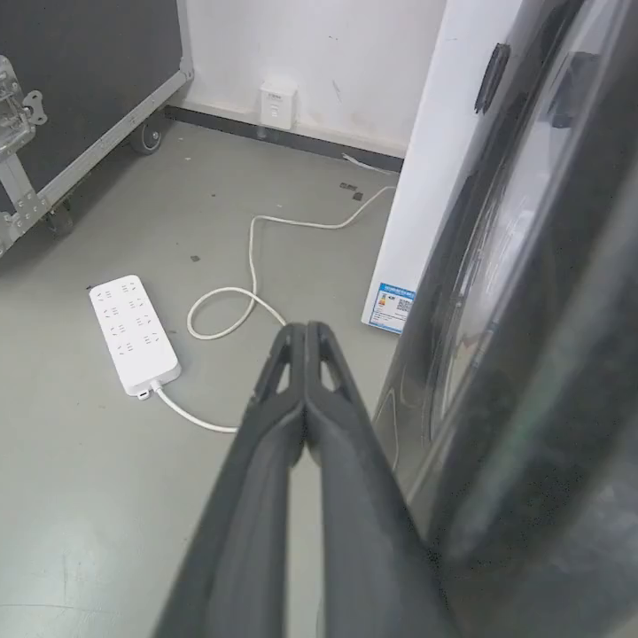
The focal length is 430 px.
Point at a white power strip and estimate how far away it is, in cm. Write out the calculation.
Position in the image: (143, 355)
Opposite edges: (108, 347), (160, 323)
Size in the image = √((160 - 108)² + (347 - 323)²) = 57 px
Actual size ≈ 9.3 cm
Depth = focal length × actual size / size in the image = 430 × 9.3 / 57 = 70.2 cm
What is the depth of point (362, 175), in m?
1.12
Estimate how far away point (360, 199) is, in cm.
105.8
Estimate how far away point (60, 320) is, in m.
0.79
